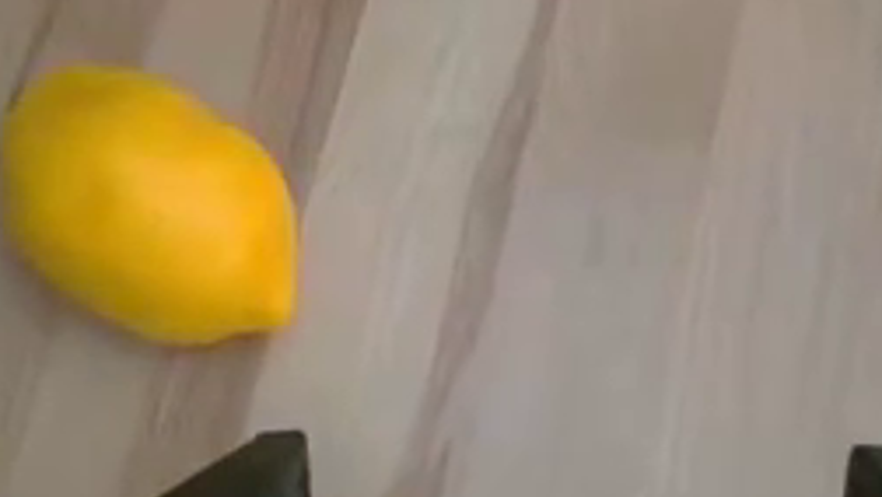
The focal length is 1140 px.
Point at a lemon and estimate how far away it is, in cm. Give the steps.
Position in the image: (148, 201)
Edges: (7, 123), (292, 294)
Size in the image = √((292 - 7)² + (294 - 123)²) = 332 px
Real size ≈ 6.6 cm
Distance from the camera = focal length · real size / size in the image = 1140 · 6.6 / 332 = 22.7 cm
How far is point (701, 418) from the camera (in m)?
0.279
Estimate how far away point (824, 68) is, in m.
0.302
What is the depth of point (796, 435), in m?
0.282
